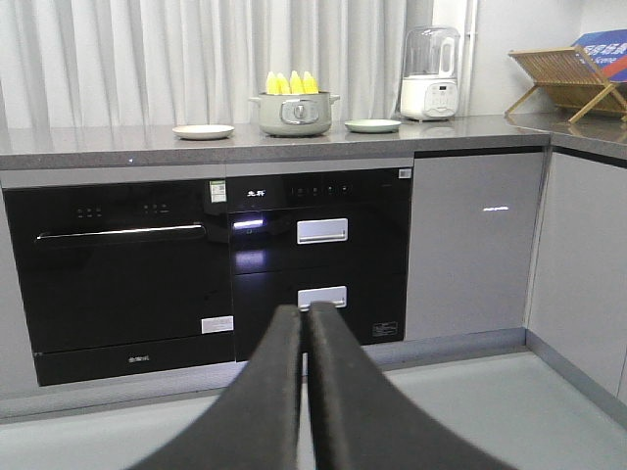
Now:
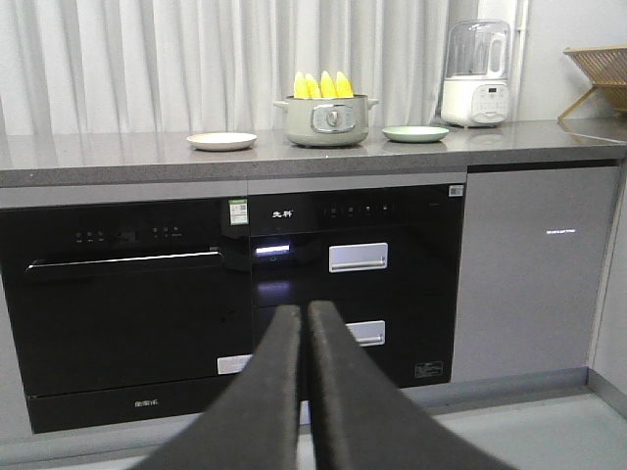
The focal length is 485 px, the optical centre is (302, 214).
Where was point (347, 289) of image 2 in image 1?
[313, 259]
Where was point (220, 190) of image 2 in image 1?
[202, 172]
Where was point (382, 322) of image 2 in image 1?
[344, 288]
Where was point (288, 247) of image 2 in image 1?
[262, 221]
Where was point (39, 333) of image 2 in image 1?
[45, 297]
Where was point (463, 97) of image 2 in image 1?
[417, 94]
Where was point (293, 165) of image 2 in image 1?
[265, 151]
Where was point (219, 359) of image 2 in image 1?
[203, 320]
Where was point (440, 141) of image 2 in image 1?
[393, 131]
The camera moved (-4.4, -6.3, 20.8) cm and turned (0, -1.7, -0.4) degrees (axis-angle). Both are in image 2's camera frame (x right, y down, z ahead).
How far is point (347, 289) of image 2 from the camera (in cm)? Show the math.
In image 1: (313, 259)
Lens distortion: small
With the camera's turn undone = (313, 259) rotated by (0, 1.7, 0.4) degrees = (327, 259)
Disparity in y = 259 - 289 = -30 px
Pixels from centre = 259 - 214 = 45 px
Depth = (focal length * move down - pixels from centre * move ahead) / disparity = (485 * (-6.3) - 45 * 20.8) / (-30) = (-3055.5 - 936) / (-30) = -3991.5 / (-30) = 133.1 cm
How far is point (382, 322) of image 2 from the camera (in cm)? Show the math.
In image 1: (344, 288)
Lens distortion: small
With the camera's turn undone = (344, 288) rotated by (0, 1.7, 0.4) degrees = (358, 289)
Disparity in y = 289 - 322 = -33 px
Pixels from centre = 289 - 214 = 75 px
Depth = (focal length * move down - pixels from centre * move ahead) / disparity = (485 * (-6.3) - 75 * 20.8) / (-33) = (-3055.5 - 1560) / (-33) = -4615.5 / (-33) = 139.9 cm
